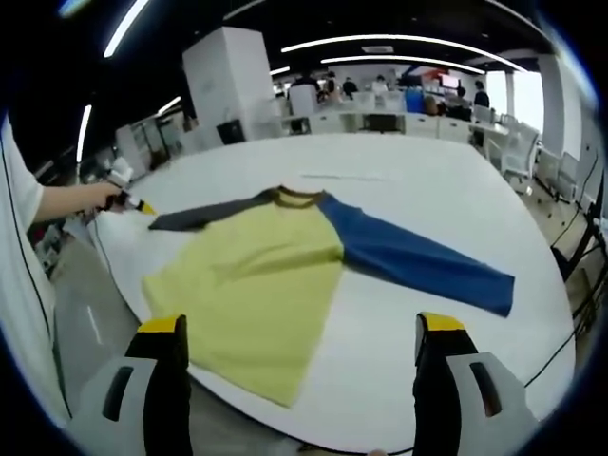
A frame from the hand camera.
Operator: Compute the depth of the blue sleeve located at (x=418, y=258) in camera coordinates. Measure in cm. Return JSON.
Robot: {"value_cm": 27.6}
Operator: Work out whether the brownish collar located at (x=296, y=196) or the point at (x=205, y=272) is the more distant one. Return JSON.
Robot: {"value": "brownish collar located at (x=296, y=196)"}
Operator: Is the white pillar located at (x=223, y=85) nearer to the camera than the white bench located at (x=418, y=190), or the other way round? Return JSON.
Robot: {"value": "white bench"}
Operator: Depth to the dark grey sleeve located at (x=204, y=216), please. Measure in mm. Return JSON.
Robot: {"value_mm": 518}
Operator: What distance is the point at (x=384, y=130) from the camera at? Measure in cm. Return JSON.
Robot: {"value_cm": 279.9}
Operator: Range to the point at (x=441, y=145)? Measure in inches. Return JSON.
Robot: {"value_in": 28.4}
